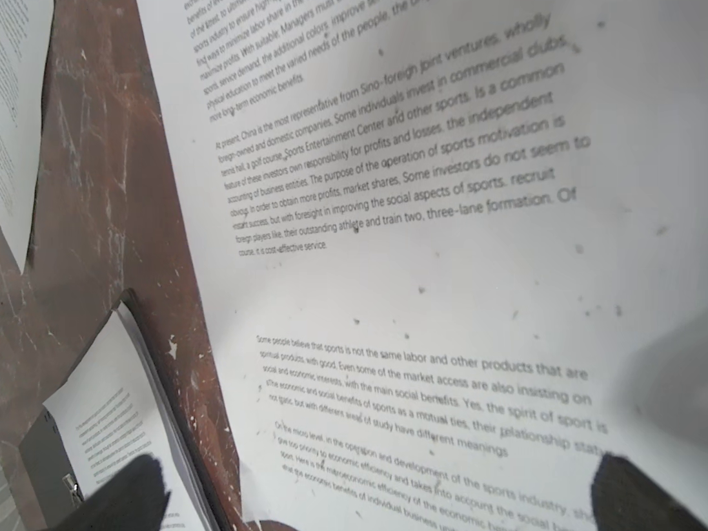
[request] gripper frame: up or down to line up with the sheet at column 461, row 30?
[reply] up
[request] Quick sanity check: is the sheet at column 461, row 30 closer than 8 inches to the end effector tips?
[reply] yes
